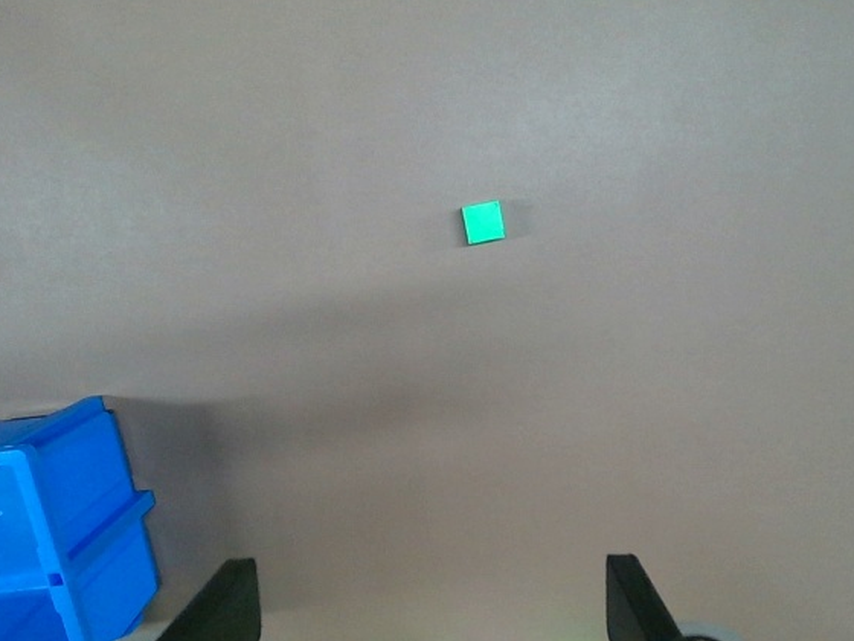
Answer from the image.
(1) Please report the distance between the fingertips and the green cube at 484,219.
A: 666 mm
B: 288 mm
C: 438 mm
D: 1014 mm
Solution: C: 438 mm
